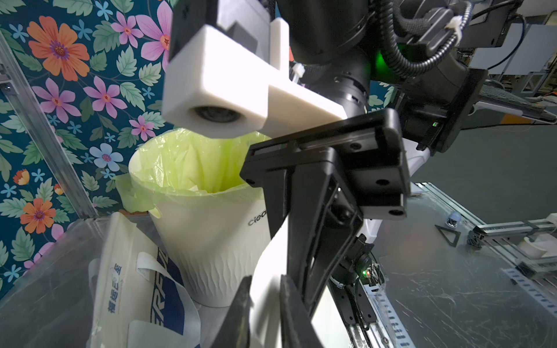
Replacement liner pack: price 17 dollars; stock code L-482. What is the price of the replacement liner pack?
The replacement liner pack is priced at 17 dollars.
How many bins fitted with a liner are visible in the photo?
One bin
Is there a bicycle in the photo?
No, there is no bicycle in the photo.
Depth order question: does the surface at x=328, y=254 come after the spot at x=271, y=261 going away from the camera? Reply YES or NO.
YES
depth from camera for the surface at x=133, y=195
28.1cm
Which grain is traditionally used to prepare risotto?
Short-grain rice, such as Arborio
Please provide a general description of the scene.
The photo shows a robotic workspace, with black and white mechanical equipment dominating the foreground. A dark blue wall covering with colourful flowers and leaves appears on the left, near a package with printed lettering. A grey surface with metal rails extends to the right.
